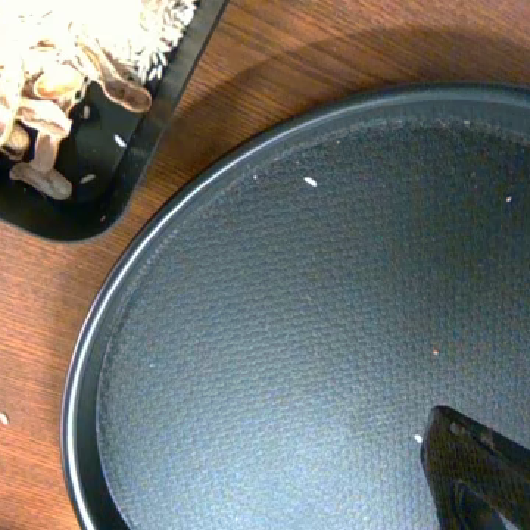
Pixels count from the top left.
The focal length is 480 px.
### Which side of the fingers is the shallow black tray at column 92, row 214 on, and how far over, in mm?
Left: 45 mm

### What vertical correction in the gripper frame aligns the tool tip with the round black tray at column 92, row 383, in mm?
Down: 84 mm

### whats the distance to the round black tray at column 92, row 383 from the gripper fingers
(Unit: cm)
Approx. 15 cm

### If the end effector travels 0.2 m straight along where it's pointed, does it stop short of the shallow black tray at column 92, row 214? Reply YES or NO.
NO

